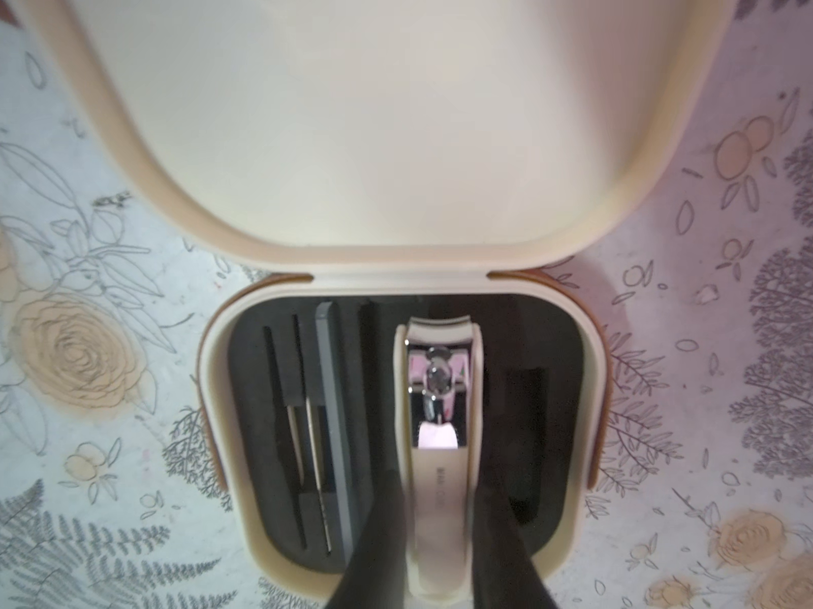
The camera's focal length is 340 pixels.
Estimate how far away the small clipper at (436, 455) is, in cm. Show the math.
Actual size ≈ 1.8 cm
Edge pixels: (409, 456), (478, 455)
Size in pixels = √((478 - 409)² + (456 - 455)²) = 69 px
Distance = focal length · actual size / size in pixels = 340 · 1.8 / 69 = 8.9 cm
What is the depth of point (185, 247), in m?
0.10
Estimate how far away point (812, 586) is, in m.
0.15
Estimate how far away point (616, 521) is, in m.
0.13
